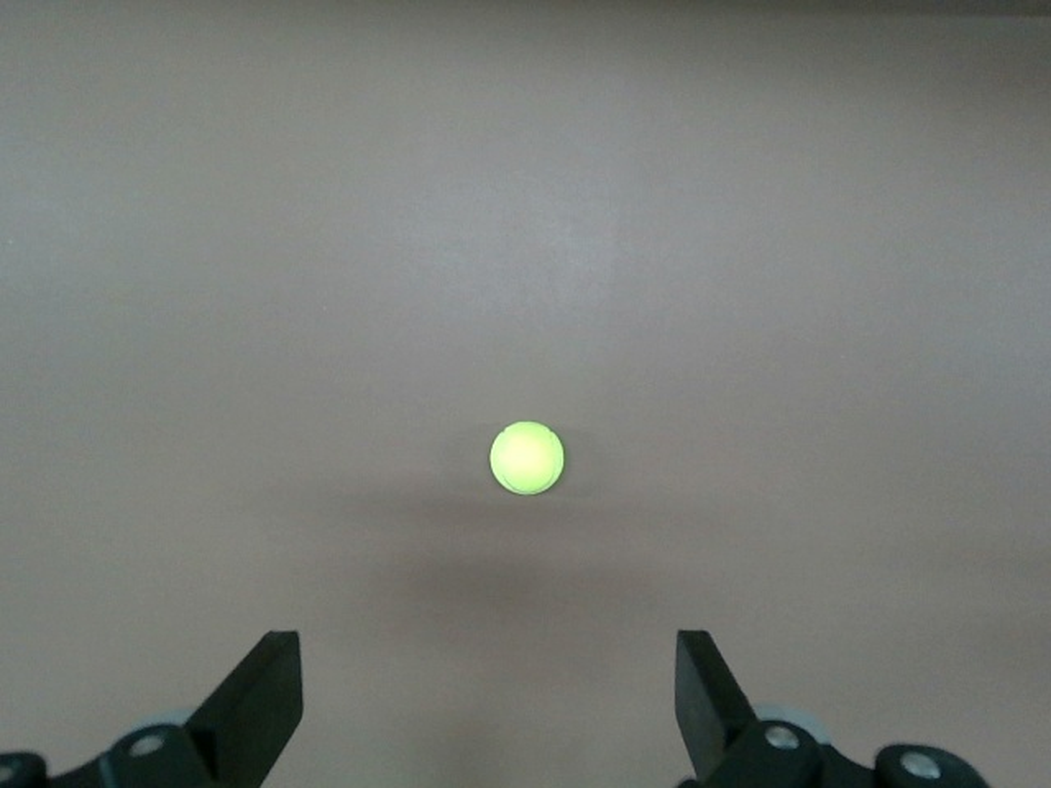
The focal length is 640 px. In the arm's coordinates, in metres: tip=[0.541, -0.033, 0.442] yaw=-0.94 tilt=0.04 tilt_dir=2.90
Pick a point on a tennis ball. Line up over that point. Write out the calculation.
Tennis ball: pixel (527, 458)
Spot straight below the gripper: (534, 413)
Error right in the picture ≈ -0.005 m
Error up in the picture ≈ -0.032 m
Picture right, in the arm's axes = (cos(yaw), sin(yaw)) = (cos(-0.94), sin(-0.94)) = (0.590, -0.808)
Picture up, in the arm's axes = (-sin(yaw), cos(yaw)) = (0.808, 0.590)
Move = error right × picture right + error up × picture up = -0.005 × (0.590, -0.808) + (-0.032) × (0.808, 0.590) = (-0.029, -0.015) m
New position = tip + move = (0.541, -0.033) + (-0.029, -0.015) = (0.512, -0.048) m
Distance to move = √((-0.029)² + (-0.015)²) = 0.033 m
Already lined up (within 0.02 m)? 0.033 ≥ 0.02, so no
